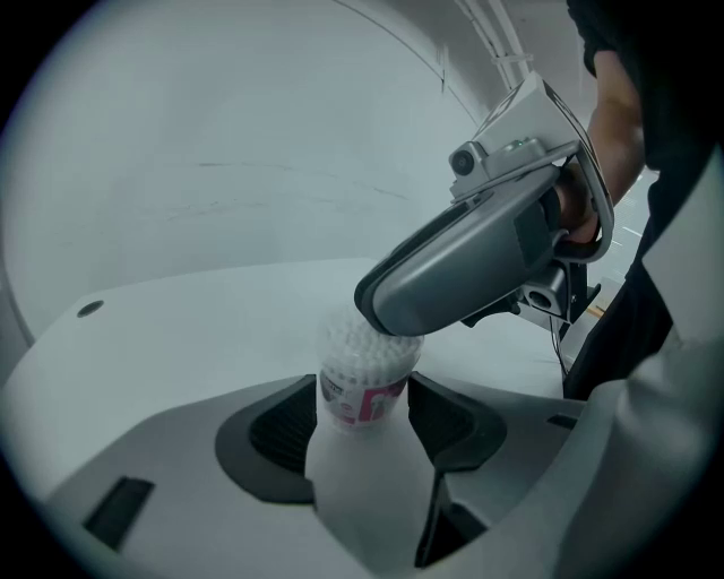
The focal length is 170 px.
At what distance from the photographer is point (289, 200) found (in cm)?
57.2

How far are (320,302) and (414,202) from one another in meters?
0.964

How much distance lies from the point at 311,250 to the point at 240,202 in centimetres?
33.0

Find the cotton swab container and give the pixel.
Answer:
(362, 385)

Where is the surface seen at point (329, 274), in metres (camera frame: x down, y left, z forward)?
(-0.041, 0.083, 0.431)

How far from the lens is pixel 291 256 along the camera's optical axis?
2.157ft

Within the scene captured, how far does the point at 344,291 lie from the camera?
0.350 metres

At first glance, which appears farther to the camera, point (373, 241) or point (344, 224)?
point (373, 241)

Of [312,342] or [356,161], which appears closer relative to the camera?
[312,342]

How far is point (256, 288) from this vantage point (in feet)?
0.990

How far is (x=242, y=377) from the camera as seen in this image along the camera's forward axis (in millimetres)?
138

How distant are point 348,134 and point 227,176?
0.518 metres

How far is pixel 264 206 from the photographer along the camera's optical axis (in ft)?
1.729

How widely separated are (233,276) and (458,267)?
0.431 metres

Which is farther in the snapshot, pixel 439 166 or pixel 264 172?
pixel 439 166

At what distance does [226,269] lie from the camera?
363 millimetres

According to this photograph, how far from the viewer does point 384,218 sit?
2.867 ft

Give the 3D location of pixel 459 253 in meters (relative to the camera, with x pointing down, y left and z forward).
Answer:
(-0.012, -0.033, 0.052)
